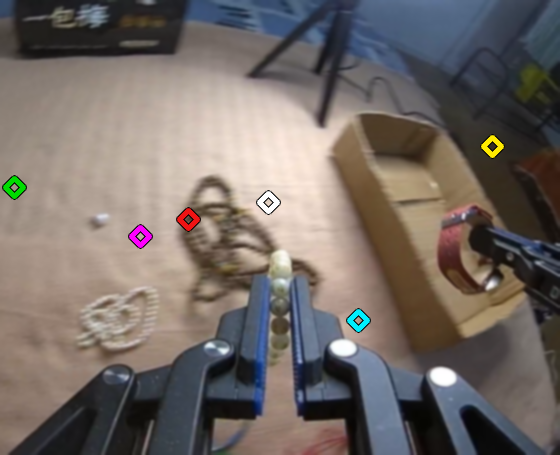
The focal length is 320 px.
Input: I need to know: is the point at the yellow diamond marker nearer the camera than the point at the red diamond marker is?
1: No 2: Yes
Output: 1
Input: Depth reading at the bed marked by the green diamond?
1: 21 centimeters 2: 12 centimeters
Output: 1
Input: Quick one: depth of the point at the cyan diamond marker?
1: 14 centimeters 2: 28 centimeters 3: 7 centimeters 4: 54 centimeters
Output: 2
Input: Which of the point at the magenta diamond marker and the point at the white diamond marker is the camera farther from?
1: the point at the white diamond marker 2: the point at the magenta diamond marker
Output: 1
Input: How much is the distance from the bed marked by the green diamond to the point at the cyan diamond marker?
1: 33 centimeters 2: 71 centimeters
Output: 1
